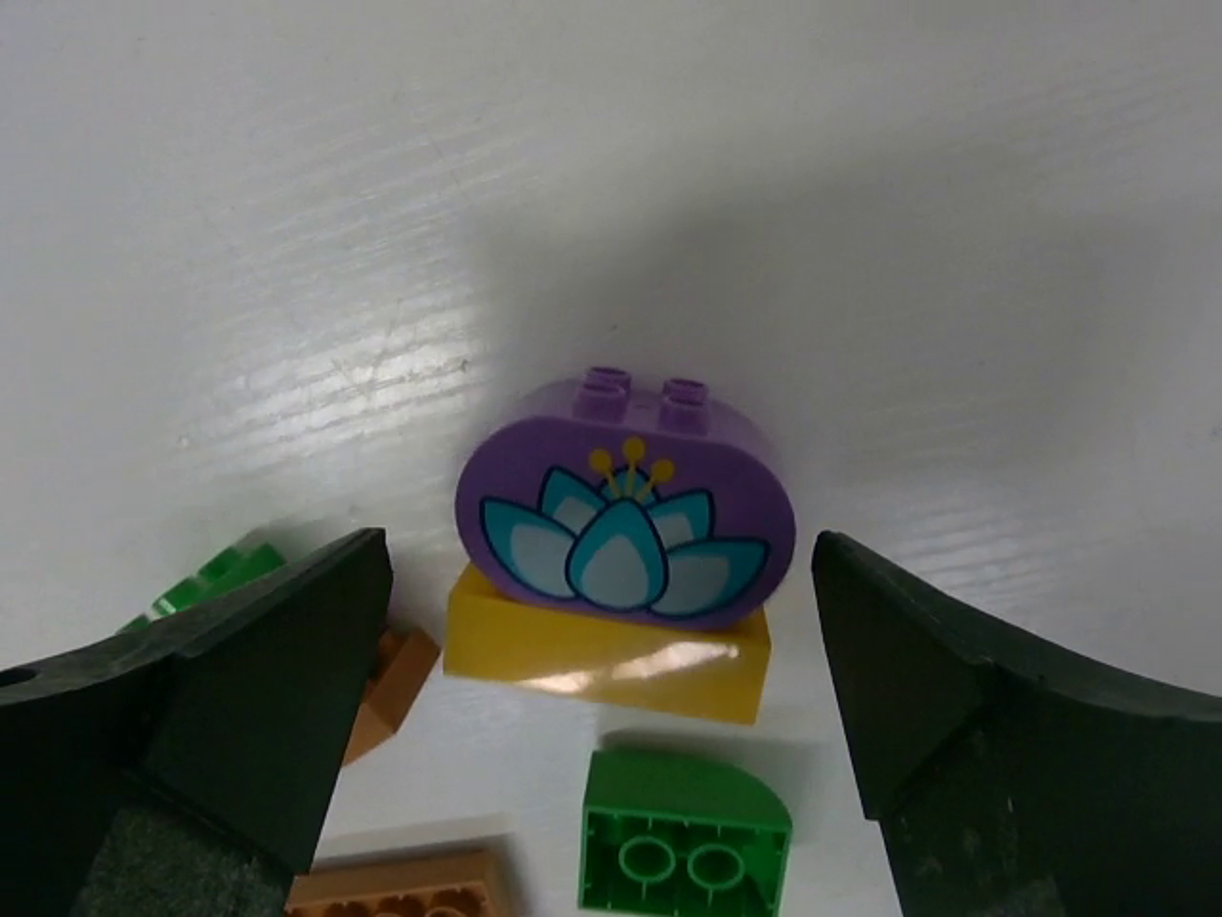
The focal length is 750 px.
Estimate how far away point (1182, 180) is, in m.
0.141
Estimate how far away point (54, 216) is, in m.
0.158
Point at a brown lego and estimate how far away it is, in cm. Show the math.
Position in the image: (405, 658)
Edge pixels: (378, 744), (415, 629)
Span in the image = √((415 − 378)² + (744 − 629)²) = 121 px
Real span ≈ 2.7 cm
Distance from the camera = focal length × real span ÷ span in the image = 750 × 2.7 ÷ 121 = 16.7 cm
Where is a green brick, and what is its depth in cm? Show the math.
Position in the image: (684, 835)
Edge pixels: (584, 827), (787, 843)
Span in the image = √((787 − 584)² + (843 − 827)²) = 204 px
Real span ≈ 4.6 cm
Distance from the camera = focal length × real span ÷ span in the image = 750 × 4.6 ÷ 204 = 16.9 cm
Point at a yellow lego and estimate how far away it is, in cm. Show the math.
Position in the image: (690, 673)
Edge pixels: (448, 622), (767, 668)
Span in the image = √((767 − 448)² + (668 − 622)²) = 322 px
Real span ≈ 6.3 cm
Distance from the camera = focal length × real span ÷ span in the image = 750 × 6.3 ÷ 322 = 14.7 cm
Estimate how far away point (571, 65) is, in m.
0.142
